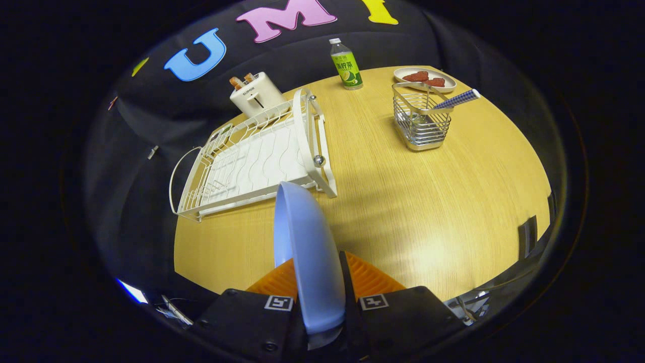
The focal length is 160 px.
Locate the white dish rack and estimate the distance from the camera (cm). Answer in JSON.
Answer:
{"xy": [252, 161], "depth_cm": 36.8}

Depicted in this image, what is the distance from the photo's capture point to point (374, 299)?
6.2cm

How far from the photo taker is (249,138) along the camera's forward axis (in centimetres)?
42.1

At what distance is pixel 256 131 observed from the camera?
17.23 inches

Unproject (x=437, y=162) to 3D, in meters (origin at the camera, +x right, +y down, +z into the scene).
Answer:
(0.185, -0.049, 0.229)

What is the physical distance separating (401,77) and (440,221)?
1.608 ft

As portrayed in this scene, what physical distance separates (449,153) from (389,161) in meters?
0.117

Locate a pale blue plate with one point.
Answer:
[307,252]

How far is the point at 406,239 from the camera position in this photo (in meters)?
0.195

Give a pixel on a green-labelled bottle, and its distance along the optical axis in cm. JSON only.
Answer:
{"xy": [345, 64], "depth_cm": 31.8}

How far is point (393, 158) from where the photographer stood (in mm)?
262

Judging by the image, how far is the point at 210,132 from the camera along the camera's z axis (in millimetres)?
701

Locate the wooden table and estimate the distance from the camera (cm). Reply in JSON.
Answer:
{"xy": [413, 201], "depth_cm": 21.7}

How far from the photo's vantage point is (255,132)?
43.2 centimetres

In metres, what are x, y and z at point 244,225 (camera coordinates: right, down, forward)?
(-0.166, 0.085, 0.294)

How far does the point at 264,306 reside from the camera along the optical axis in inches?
2.14

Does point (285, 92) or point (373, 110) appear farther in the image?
point (285, 92)

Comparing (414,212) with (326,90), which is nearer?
(414,212)

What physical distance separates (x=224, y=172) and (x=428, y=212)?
0.475 m

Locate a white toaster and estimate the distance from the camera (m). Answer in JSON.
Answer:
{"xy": [257, 94], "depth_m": 0.332}

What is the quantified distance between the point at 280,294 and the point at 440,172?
273 mm

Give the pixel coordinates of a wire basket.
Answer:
[423, 121]
